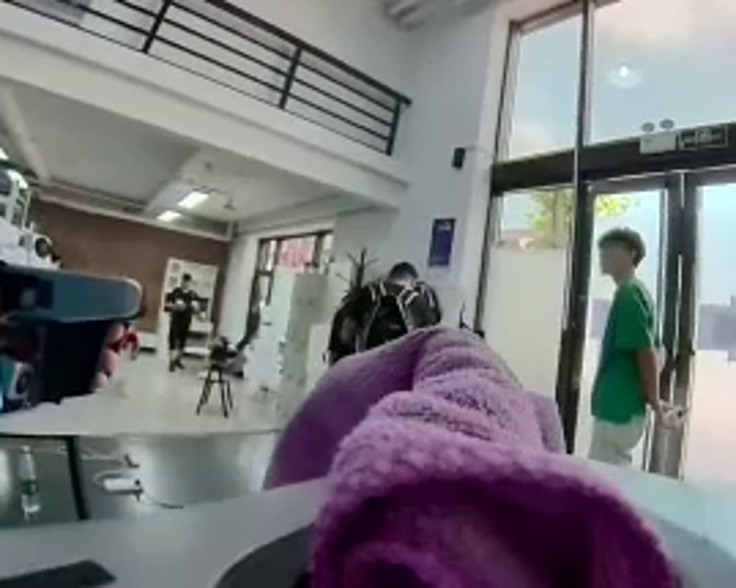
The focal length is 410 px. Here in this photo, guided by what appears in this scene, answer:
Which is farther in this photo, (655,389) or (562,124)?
(562,124)

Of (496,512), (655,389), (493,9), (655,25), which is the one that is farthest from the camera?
(493,9)

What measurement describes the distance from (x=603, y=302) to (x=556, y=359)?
24.36 inches

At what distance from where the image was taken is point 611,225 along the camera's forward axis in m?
2.761

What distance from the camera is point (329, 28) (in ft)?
13.334

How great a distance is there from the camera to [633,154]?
101.22 inches

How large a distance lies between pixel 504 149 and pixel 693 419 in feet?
9.742

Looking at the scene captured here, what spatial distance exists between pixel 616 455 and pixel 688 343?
119.8 centimetres

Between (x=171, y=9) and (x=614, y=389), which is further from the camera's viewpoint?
(x=171, y=9)

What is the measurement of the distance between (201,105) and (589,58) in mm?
3423

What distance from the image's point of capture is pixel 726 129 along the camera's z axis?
198.2cm

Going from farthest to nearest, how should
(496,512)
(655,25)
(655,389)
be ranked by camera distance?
(655,25) → (655,389) → (496,512)

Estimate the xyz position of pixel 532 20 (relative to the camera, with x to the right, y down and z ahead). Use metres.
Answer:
(1.601, -2.942, 3.580)

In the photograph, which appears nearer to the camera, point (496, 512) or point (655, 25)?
point (496, 512)

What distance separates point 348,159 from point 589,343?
2.810m

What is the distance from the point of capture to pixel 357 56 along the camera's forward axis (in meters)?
4.270

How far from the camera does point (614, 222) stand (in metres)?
2.749

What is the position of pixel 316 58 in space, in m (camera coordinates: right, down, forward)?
(-0.646, -2.402, 4.003)

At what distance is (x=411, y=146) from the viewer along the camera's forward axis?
14.467ft

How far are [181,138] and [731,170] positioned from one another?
4209 millimetres

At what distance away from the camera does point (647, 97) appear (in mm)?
2546

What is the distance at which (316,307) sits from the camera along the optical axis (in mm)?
4881

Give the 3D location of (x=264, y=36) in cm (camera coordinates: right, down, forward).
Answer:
(-114.0, -244.7, 371.0)
